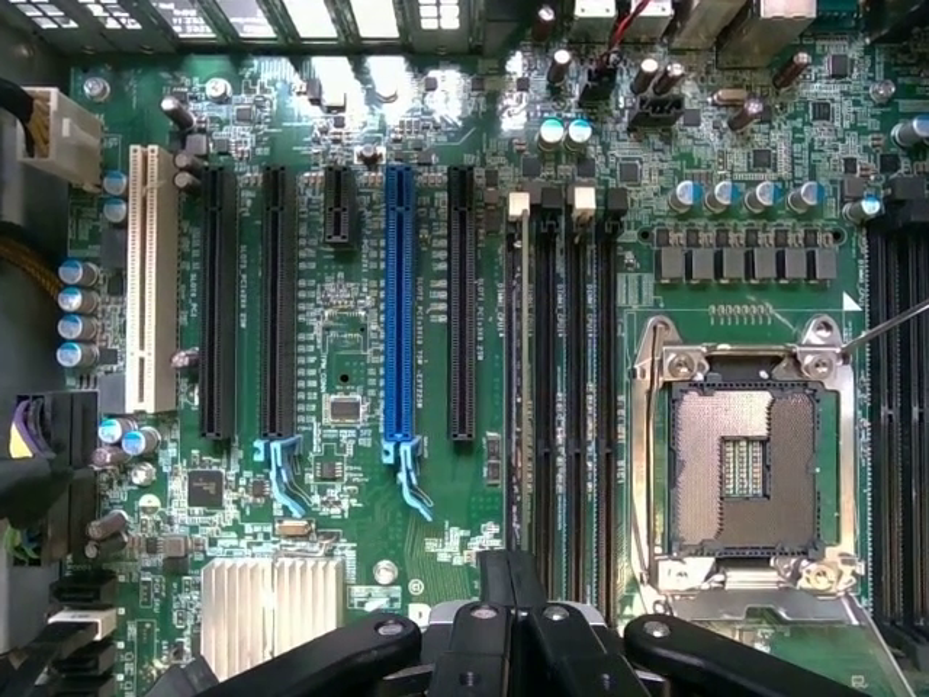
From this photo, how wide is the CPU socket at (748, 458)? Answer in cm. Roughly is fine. About 8 centimeters across.
